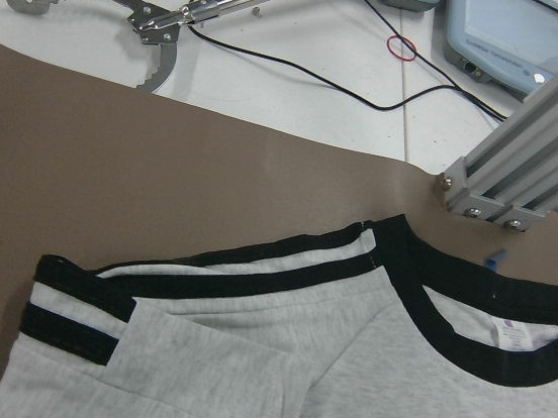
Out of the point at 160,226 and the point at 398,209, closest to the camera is the point at 160,226.
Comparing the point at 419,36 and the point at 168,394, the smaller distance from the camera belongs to the point at 168,394.
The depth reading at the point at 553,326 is 12 inches.
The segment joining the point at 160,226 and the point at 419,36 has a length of 19 inches.
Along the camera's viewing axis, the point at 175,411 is 8 inches out.
